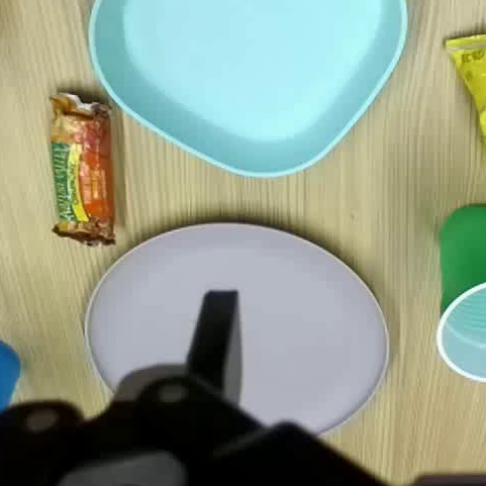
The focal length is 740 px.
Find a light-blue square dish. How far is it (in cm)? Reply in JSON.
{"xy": [247, 31], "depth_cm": 50.5}
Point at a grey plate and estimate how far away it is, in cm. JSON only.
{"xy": [314, 334], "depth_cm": 65.1}
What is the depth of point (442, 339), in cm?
52.1
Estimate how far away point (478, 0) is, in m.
0.486
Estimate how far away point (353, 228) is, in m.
0.588
